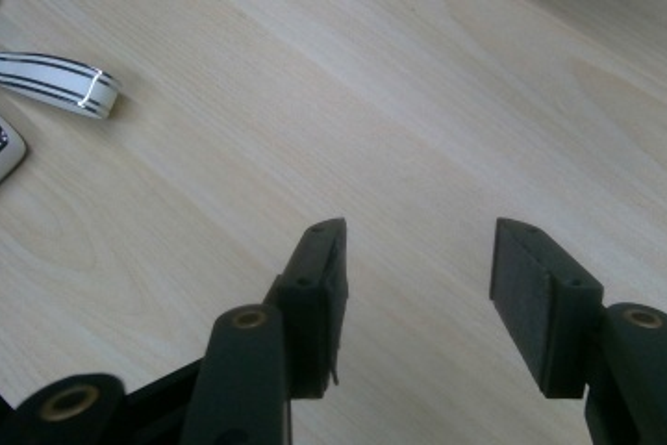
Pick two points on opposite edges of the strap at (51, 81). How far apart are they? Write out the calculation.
Physical size ≈ 2.1 cm
Endpoints: (45, 103), (60, 57)
Size in the image = √((60 − 45)² + (103 − 57)²) = 48 px
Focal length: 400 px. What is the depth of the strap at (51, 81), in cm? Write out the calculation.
Depth = focal length × physical size ÷ size in the image = 400 × 2.1 ÷ 48 = 17.5 cm
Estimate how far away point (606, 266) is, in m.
0.155
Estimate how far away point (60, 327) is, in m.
0.169
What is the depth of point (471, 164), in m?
0.165
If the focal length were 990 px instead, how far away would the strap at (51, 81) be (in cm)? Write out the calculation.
Depth = focal length × physical size ÷ size in the image = 990 × 2.1 ÷ 48 = 43.3 cm
